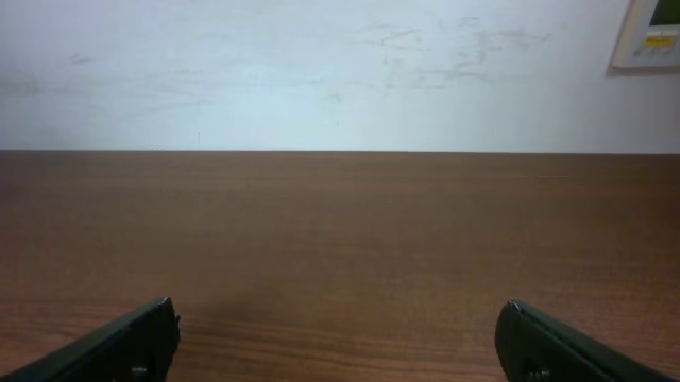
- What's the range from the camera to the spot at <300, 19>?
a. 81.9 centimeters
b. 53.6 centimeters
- b
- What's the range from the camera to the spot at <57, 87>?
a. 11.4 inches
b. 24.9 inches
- b
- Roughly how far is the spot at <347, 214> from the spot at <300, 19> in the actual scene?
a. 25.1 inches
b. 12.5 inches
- b
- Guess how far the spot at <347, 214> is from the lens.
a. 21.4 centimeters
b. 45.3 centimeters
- b
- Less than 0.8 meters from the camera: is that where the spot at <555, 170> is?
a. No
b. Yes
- b
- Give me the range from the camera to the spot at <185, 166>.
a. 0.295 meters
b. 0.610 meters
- b
